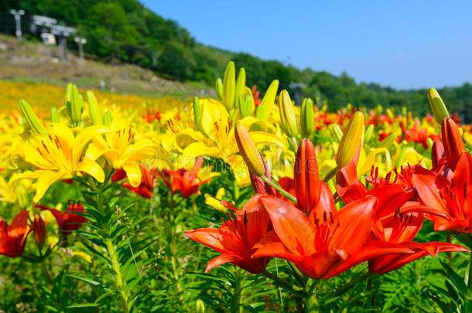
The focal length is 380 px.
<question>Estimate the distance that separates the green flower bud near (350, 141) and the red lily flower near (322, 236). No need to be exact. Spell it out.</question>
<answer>Four inches</answer>
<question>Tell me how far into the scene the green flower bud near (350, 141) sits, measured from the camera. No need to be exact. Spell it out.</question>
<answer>Fifteen inches</answer>
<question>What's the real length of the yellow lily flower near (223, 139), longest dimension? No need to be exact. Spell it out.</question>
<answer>Six inches</answer>
